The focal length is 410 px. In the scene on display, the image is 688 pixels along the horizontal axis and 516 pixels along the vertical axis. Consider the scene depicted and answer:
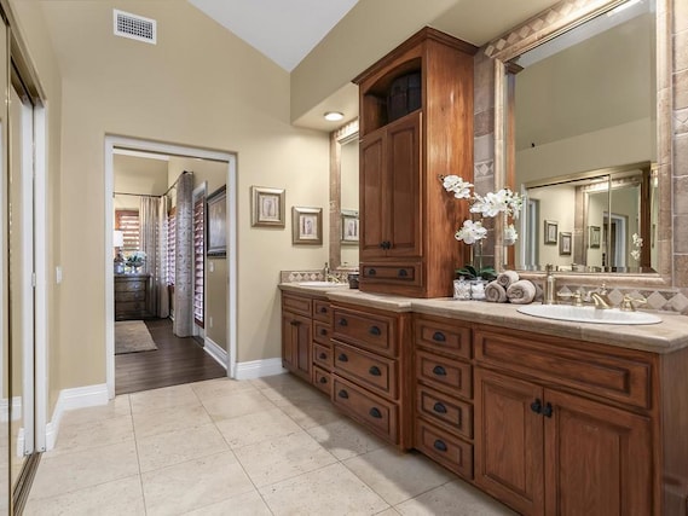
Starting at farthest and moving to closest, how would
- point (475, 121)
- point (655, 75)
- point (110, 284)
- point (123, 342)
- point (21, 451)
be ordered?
point (123, 342), point (110, 284), point (475, 121), point (21, 451), point (655, 75)

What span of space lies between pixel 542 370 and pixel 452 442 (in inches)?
26.5

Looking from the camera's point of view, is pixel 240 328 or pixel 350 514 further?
pixel 240 328

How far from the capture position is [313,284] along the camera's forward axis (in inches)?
147

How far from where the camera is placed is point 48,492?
6.59ft

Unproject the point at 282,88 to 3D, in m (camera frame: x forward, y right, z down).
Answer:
(3.96, -0.60, -1.64)

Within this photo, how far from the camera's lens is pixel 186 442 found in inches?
98.7

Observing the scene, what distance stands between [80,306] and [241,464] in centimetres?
187

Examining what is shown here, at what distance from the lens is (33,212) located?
7.89 feet

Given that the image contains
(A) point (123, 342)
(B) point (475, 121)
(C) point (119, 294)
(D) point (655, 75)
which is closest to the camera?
(D) point (655, 75)

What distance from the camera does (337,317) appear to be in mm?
2773

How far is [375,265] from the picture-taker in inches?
111

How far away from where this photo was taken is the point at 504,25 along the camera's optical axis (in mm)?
2326

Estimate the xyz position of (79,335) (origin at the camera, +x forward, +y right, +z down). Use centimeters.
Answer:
(313, -200, 59)

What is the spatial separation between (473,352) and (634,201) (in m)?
1.02

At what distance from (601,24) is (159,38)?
10.5ft

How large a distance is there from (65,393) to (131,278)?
15.6ft

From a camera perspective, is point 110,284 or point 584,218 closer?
point 584,218

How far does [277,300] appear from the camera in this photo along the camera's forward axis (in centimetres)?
393

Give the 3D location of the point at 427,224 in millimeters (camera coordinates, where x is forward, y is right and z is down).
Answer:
(2390, 497, -201)

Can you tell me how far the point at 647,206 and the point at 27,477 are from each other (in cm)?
324

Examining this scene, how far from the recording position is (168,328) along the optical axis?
21.6 feet

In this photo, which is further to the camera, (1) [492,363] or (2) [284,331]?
(2) [284,331]
